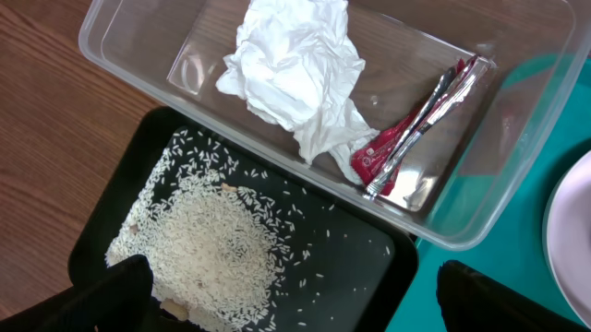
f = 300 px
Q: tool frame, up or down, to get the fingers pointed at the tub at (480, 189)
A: Down
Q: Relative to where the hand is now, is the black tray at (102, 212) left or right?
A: Left
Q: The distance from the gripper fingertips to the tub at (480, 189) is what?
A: 6.5 inches
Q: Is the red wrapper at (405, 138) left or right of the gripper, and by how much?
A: Right: 3.5 inches
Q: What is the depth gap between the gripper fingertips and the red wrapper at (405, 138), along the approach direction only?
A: 6.3 inches
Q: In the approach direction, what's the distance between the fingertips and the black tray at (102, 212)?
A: 6.5 inches
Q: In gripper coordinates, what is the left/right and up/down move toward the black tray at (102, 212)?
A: Left: 7.3 inches and down: 3.6 inches
